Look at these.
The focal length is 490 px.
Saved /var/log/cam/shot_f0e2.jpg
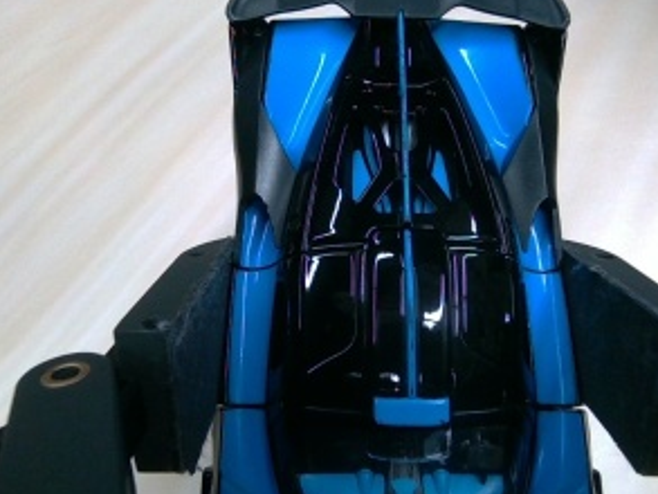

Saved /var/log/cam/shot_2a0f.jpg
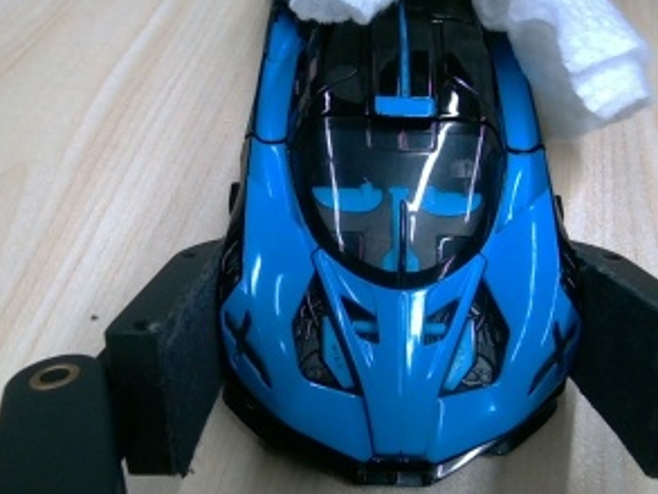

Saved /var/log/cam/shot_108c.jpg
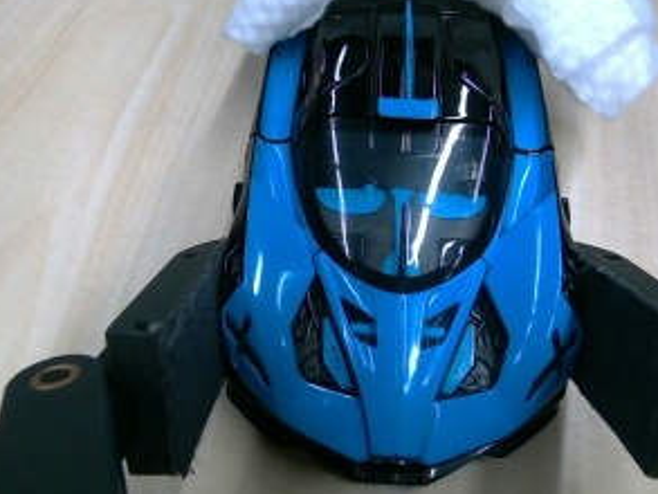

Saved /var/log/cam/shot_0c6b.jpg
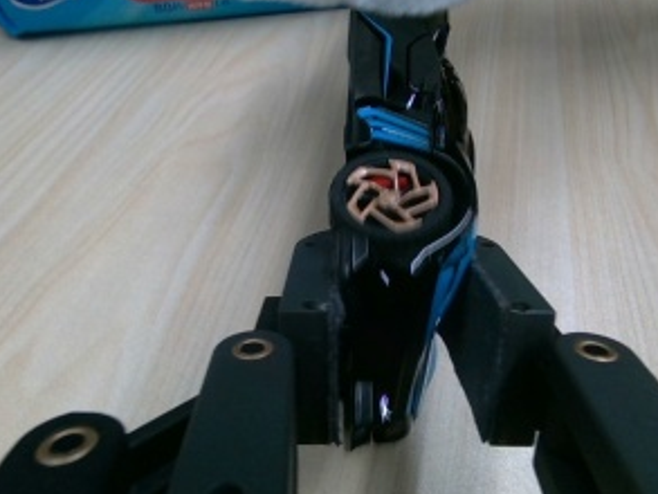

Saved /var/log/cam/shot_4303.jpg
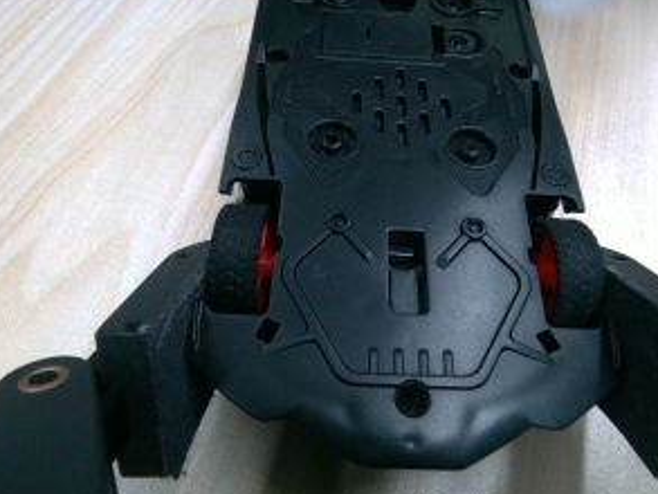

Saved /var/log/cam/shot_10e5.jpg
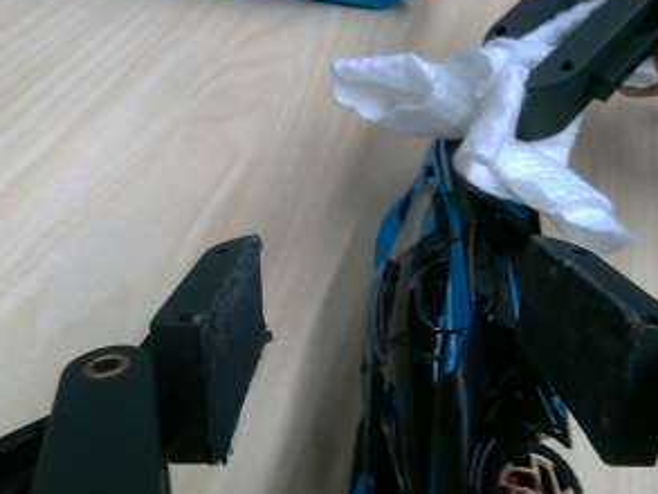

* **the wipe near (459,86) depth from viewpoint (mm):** 113
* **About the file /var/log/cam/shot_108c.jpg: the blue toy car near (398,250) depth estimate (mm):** 77
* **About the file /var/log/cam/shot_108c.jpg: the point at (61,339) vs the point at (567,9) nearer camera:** point at (567,9)
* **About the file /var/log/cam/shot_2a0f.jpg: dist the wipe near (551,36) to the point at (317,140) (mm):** 58
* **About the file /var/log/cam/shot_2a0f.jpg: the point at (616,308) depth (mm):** 73
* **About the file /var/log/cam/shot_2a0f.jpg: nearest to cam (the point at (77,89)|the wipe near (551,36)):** wipe near (551,36)
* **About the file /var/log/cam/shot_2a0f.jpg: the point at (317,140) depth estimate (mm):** 84
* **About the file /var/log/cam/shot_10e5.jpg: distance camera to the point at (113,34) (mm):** 217
